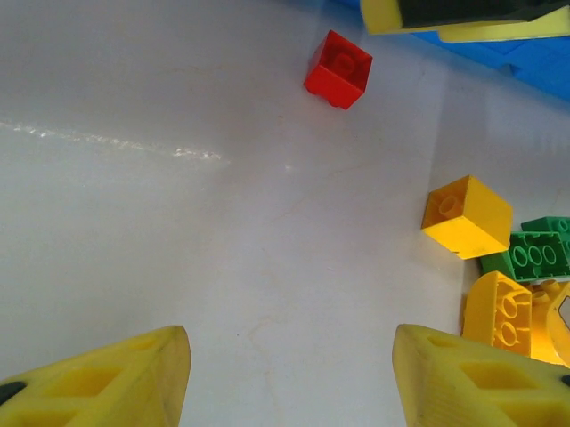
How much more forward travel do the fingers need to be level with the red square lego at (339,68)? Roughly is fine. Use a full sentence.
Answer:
The axial distance from the jaws to the red square lego at (339,68) is 6 inches.
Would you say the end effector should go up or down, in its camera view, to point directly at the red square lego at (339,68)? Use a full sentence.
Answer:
Judging by the wrist camera, the tool tip reaches alignment with the red square lego at (339,68) by moving up.
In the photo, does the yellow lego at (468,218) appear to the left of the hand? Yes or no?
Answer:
No
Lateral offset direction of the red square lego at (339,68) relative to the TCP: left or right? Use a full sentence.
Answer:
In this image, the red square lego at (339,68) sits on the gripper's right.
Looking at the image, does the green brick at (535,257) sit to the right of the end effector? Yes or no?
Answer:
Yes
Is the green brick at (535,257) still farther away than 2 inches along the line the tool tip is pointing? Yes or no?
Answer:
Yes
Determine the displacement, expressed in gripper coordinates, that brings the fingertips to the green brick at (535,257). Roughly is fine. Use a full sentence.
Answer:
Using the gripper's own axes, the move from the fingertips to the green brick at (535,257) is 6 inches right, 2 inches down and 5 inches forward.
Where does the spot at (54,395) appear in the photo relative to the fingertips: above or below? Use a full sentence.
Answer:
In the photo, the spot at (54,395) is below the fingertips.
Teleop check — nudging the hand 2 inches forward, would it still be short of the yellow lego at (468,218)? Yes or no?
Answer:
Yes
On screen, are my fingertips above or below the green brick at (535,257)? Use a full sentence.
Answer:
The fingertips appear below the green brick at (535,257) in the frame.
